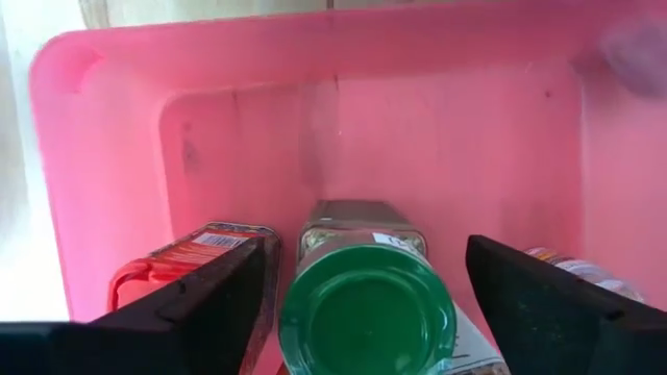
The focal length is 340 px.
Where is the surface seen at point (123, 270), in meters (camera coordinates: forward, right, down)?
(0.109, -0.069, 0.026)

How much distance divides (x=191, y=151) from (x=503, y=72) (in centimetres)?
17.6

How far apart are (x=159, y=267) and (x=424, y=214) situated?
134 mm

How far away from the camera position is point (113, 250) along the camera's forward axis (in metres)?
0.155

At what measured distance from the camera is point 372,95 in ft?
0.599

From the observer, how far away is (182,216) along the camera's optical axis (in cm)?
18.8

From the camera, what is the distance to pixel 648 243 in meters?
0.186

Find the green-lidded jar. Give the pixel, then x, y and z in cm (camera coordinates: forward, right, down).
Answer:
(367, 307), at (8.1, 0.7, 2.8)

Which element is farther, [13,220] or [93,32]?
[13,220]

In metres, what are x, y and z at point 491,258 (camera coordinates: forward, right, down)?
(0.091, 0.042, 0.018)

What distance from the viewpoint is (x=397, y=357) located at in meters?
0.083

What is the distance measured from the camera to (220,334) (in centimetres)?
7.4

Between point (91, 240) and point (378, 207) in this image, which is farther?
point (378, 207)

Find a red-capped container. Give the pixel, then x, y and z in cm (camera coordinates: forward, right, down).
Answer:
(182, 260), at (11.5, -5.3, 2.4)

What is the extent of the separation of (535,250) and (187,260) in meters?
0.179

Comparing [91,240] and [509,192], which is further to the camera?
[509,192]

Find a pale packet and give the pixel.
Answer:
[568,266]

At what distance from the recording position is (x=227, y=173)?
186 millimetres

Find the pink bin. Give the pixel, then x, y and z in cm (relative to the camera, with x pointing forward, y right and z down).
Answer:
(115, 135), at (15.7, -10.4, -2.6)

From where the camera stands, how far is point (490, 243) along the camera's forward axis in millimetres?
98

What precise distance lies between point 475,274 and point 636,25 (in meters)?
0.135
